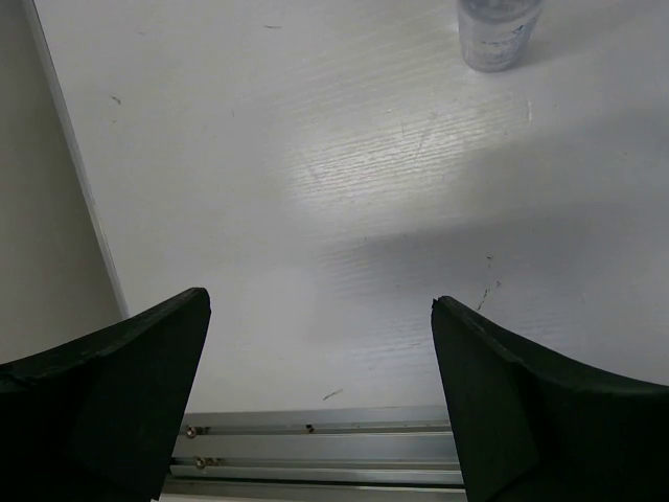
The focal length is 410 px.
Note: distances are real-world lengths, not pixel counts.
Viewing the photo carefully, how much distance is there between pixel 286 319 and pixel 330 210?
0.080 metres

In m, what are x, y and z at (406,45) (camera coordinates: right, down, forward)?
(0.038, -0.111, 0.216)

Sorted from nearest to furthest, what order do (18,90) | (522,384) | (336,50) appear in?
(522,384) < (336,50) < (18,90)

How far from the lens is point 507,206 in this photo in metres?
0.216

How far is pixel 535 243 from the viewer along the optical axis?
0.707 ft

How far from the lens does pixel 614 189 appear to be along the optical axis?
0.653 ft

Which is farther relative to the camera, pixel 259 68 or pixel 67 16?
pixel 67 16

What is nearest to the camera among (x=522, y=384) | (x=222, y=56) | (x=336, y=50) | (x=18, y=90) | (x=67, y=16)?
(x=522, y=384)

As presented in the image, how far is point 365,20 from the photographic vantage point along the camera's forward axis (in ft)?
0.721

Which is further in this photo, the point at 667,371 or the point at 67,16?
the point at 67,16

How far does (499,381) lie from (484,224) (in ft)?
0.481

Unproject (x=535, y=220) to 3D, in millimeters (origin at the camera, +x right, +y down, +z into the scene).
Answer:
(105, -18, 213)

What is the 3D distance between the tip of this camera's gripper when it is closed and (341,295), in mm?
109

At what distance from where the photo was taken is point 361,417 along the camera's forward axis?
0.278m

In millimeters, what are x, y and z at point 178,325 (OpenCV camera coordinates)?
(-46, 21, 122)

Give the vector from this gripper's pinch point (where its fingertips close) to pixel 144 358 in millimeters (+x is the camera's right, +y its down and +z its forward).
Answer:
(-41, 9, -49)

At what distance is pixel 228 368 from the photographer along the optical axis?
0.979ft

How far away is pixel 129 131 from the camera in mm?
284

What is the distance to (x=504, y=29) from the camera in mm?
142

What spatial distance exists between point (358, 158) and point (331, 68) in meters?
0.052

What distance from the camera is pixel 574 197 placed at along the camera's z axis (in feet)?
0.673

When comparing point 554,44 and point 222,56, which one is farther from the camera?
point 222,56

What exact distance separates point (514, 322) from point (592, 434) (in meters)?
0.181

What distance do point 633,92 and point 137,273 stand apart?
0.324 metres

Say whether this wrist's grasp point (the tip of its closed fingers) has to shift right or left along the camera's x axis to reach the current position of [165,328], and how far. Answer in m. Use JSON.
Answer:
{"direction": "left", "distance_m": 0.041}

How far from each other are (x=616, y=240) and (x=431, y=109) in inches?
4.51

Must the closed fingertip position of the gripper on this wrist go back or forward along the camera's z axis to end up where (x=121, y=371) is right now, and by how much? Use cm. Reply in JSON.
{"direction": "back", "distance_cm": 5.9}
